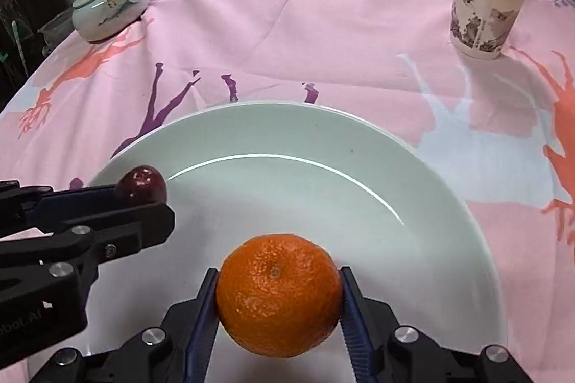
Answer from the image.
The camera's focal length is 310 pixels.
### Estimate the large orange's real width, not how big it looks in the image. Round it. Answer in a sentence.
For the large orange, the width is 4 cm.

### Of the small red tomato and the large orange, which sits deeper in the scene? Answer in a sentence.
Of the pair the small red tomato and the large orange, the one farther out is the small red tomato.

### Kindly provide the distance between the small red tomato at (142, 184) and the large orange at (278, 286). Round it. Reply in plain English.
Straight-line distance, the small red tomato at (142, 184) to the large orange at (278, 286): 7 cm.

